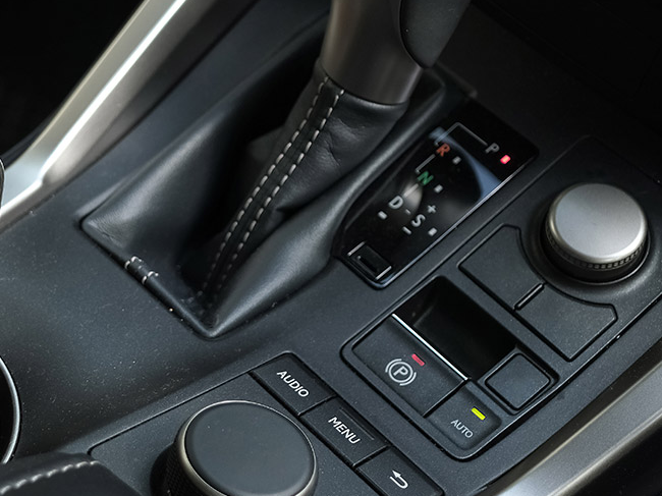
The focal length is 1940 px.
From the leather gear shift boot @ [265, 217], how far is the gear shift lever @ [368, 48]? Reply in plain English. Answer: approx 80 mm
